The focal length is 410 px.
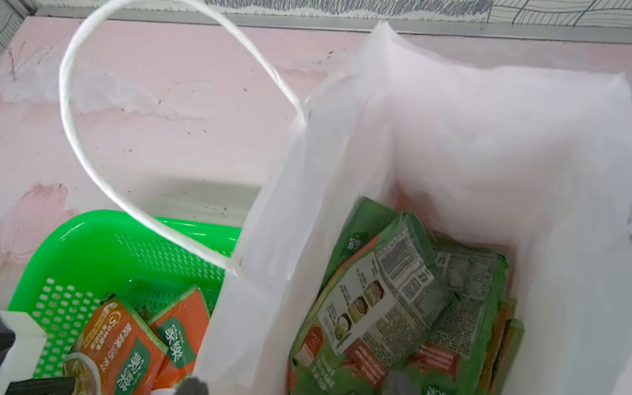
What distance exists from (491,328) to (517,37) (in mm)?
348

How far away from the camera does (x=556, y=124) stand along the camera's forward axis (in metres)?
0.204

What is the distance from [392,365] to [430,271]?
75 millimetres

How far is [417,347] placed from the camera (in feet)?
1.171

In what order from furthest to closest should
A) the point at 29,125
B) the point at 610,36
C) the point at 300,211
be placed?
the point at 29,125 → the point at 610,36 → the point at 300,211

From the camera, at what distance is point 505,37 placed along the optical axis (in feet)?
1.703

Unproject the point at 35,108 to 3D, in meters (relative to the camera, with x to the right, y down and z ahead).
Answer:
(-0.434, -0.129, 0.600)

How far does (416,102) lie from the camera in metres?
0.241

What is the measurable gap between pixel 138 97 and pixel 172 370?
0.370 m

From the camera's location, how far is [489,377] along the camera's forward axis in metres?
0.310

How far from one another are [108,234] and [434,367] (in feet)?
1.043

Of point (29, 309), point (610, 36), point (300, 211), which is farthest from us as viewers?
point (610, 36)

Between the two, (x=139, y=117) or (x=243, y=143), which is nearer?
(x=243, y=143)

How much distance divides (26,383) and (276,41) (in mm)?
457

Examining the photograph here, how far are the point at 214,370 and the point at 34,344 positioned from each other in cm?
13.9

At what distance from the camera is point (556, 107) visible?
19.5cm

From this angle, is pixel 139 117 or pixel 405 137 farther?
pixel 139 117

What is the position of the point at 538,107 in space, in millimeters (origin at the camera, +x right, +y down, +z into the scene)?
(104, -40, 199)

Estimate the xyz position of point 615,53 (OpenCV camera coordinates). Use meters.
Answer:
(0.336, -0.153, 0.479)

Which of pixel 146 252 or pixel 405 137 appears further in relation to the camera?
pixel 146 252

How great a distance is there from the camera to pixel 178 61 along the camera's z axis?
0.587 metres

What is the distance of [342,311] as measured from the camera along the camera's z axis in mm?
323

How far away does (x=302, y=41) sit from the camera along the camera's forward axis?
0.562 meters
